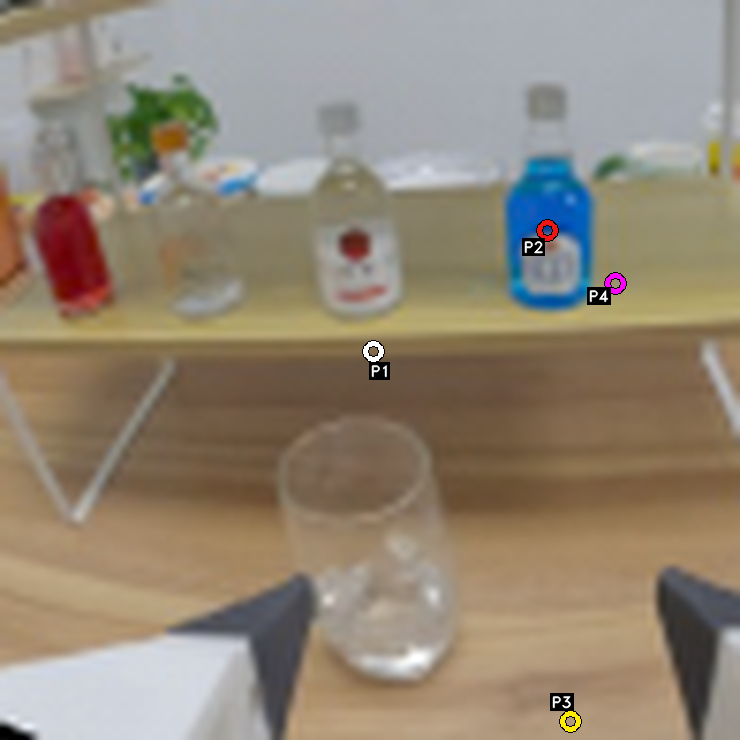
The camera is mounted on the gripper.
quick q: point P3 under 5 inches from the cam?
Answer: nope
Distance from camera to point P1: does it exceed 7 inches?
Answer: yep
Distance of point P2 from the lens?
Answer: 10.7 inches
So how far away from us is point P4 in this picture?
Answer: 12.1 inches
